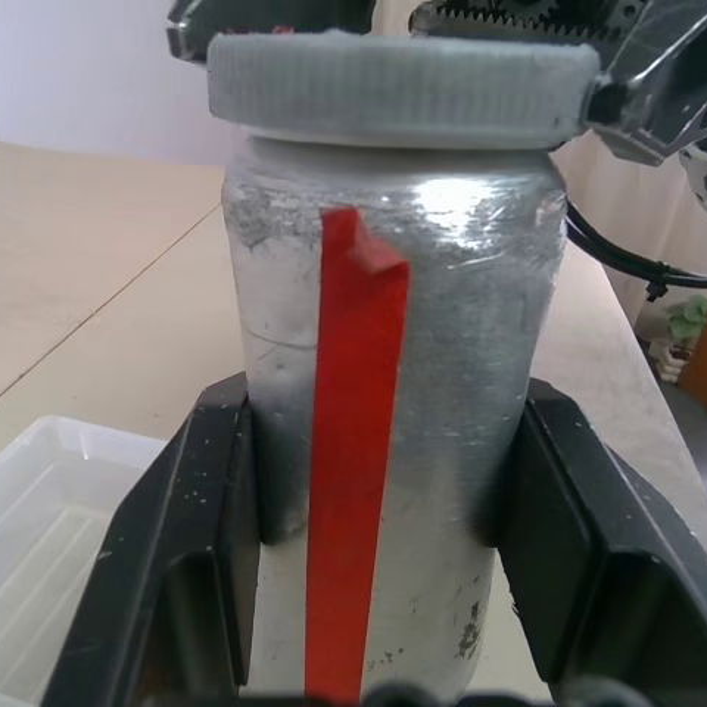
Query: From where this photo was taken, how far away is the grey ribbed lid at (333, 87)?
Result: 57 millimeters
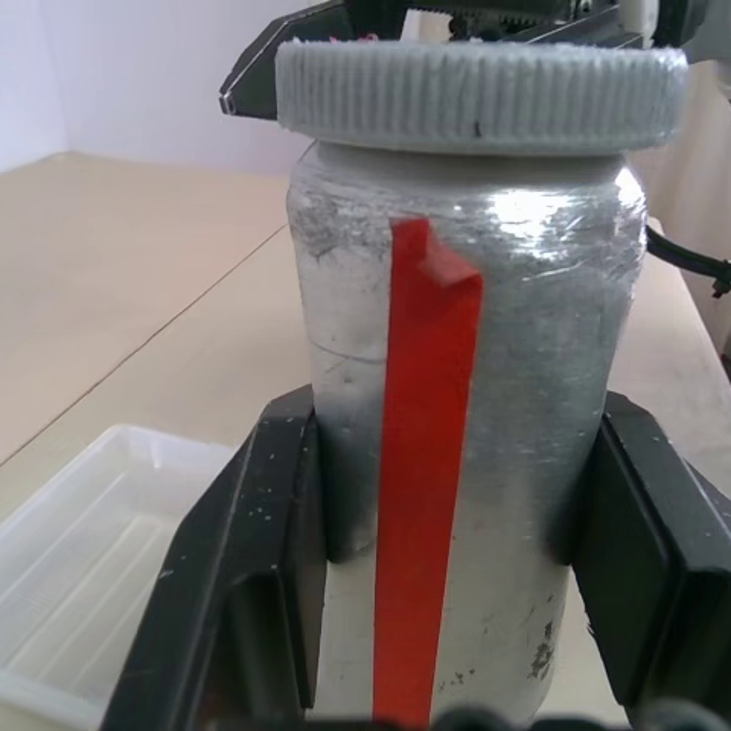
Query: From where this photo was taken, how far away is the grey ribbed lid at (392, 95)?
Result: 58 millimeters
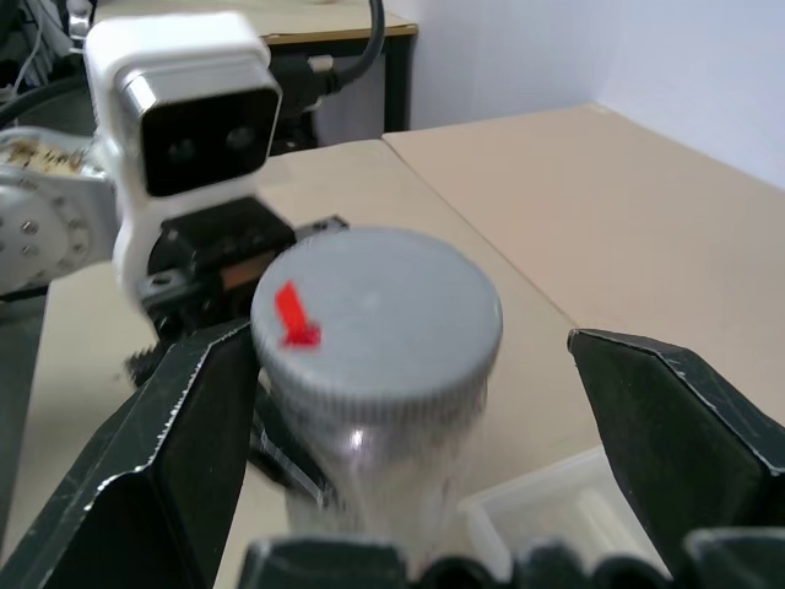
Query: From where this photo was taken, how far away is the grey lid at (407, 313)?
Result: 90 millimeters
